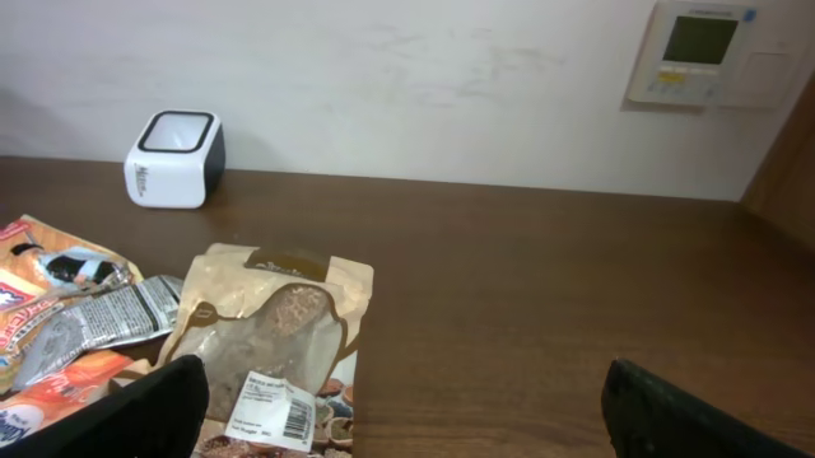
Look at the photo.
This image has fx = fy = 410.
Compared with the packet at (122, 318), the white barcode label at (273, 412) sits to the right in the photo.
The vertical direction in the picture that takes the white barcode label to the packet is up.
